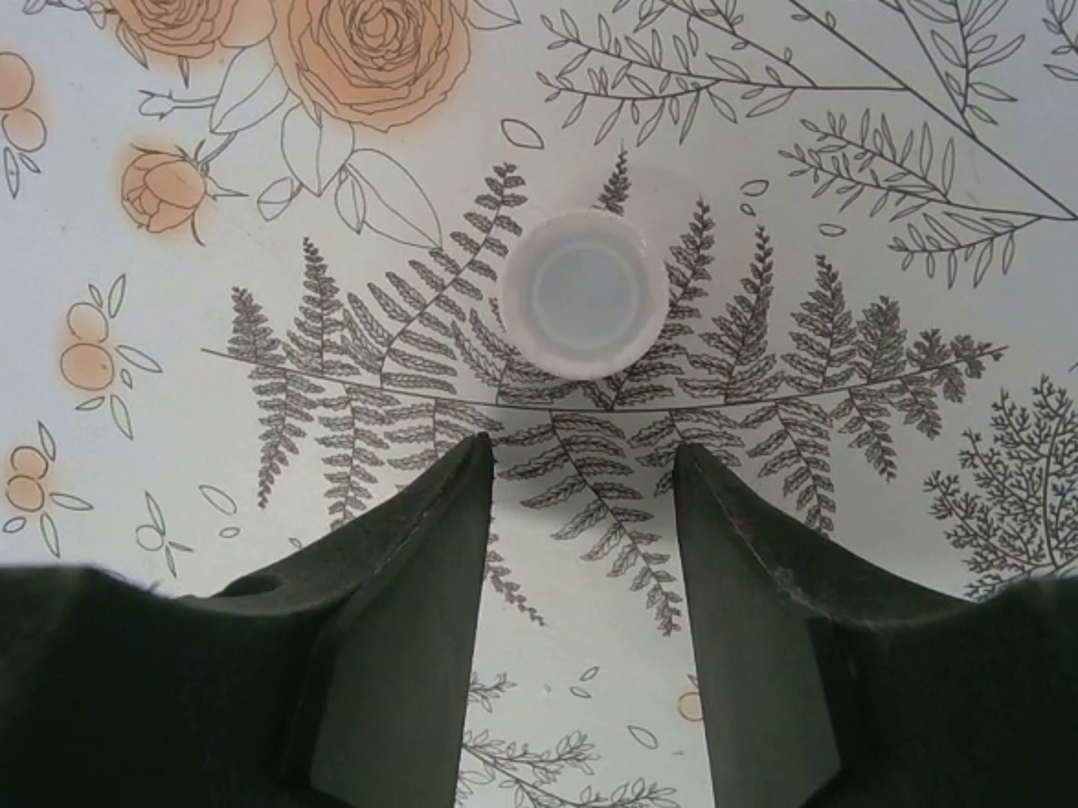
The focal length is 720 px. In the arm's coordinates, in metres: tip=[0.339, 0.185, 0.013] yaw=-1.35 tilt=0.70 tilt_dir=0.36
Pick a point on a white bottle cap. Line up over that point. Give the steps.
White bottle cap: at (584, 283)
Going straight down, the gripper lands at: (585, 451)
Offset right in the picture: about 0.000 m
Offset up in the picture: about 0.036 m
Picture right, in the arm's axes = (cos(yaw), sin(yaw)) = (cos(-1.35), sin(-1.35)) = (0.219, -0.976)
Picture up, in the arm's axes = (-sin(yaw), cos(yaw)) = (0.976, 0.219)
Move = offset right * picture right + offset up * picture up = 0.000 * (0.219, -0.976) + 0.036 * (0.976, 0.219) = (0.035, 0.008) m
New position = tip + move = (0.339, 0.185) + (0.035, 0.008) = (0.374, 0.193) m
Distance to move = sqrt(0.035^2 + 0.008^2) = 0.036 m
Lined up already (within 0.02 m)? 0.036 >= 0.02, so no
